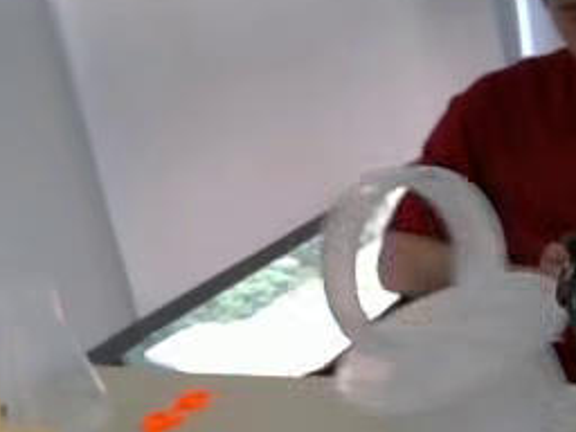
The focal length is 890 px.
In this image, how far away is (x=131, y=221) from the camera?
1.058 metres

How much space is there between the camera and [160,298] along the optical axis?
1091mm

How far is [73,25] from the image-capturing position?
98.5cm

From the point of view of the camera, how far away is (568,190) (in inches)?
40.53

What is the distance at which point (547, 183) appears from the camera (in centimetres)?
104.1

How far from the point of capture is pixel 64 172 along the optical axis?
3.172ft

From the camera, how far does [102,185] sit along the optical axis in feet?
3.346

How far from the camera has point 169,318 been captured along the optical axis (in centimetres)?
109.0
